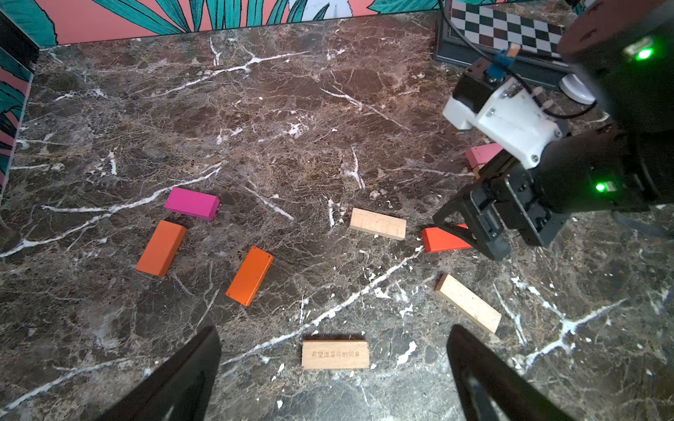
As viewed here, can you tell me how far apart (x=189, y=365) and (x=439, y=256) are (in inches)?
12.43

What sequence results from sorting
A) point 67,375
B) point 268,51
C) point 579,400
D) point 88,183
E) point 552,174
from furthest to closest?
point 268,51, point 88,183, point 579,400, point 67,375, point 552,174

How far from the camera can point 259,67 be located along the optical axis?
16.76 inches

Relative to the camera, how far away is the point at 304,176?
353 millimetres

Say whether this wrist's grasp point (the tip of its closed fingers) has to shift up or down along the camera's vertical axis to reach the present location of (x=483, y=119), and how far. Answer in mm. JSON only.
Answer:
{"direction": "up", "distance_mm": 118}

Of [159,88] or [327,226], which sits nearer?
[327,226]

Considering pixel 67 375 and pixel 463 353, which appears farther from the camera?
pixel 67 375

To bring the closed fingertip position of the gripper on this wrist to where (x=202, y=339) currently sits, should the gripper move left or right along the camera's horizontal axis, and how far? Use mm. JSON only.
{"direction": "left", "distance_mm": 47}

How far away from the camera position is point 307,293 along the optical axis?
29.5cm

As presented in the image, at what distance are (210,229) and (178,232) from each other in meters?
0.04

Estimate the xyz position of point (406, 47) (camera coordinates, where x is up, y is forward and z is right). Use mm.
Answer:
(296, 474, 152)

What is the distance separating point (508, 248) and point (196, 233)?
1.161 feet

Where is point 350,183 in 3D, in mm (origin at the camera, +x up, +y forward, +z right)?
(30, 354, 29)

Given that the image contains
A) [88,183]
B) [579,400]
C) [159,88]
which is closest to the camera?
[579,400]

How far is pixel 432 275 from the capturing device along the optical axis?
0.31 metres

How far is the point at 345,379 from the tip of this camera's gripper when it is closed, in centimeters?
21.7

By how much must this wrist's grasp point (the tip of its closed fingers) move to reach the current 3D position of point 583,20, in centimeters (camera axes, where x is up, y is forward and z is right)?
(14.7, 3.7, 14.2)

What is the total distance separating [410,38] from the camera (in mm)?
485

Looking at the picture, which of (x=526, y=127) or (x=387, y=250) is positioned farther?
(x=387, y=250)

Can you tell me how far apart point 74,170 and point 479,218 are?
0.51 meters

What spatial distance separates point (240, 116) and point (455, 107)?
1.025 ft

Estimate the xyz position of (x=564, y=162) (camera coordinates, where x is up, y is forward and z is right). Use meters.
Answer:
(0.029, 0.175, 0.174)

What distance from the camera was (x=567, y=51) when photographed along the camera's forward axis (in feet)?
0.42

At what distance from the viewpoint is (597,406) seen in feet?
0.89

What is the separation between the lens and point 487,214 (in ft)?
0.68

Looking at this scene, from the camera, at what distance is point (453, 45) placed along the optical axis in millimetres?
445

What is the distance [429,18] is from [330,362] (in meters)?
0.64
